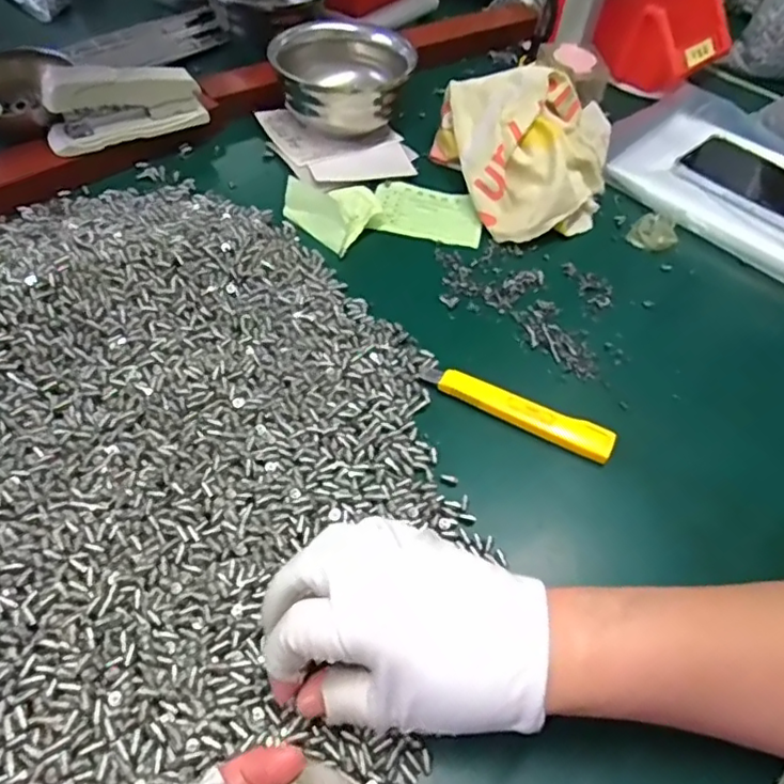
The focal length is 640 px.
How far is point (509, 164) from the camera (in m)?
0.493
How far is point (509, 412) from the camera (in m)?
0.399
